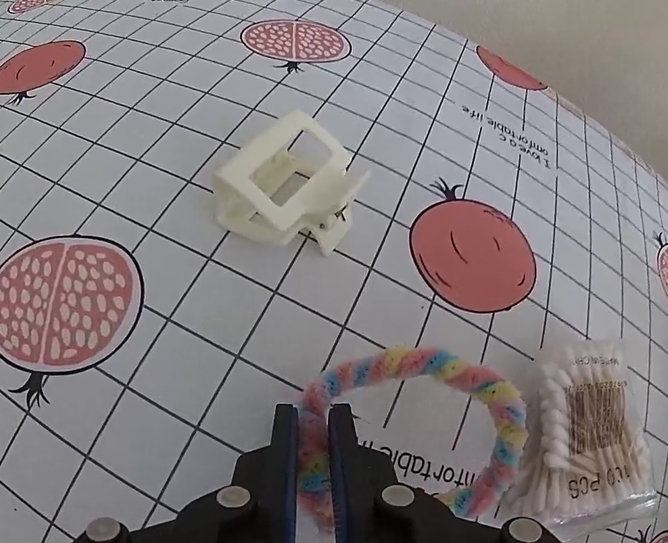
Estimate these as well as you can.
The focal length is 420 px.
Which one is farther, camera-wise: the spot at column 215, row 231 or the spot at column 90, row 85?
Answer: the spot at column 90, row 85
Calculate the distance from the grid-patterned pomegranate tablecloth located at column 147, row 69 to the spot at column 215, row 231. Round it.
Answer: 0.13 m
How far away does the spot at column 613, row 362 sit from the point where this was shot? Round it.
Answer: 0.14 m
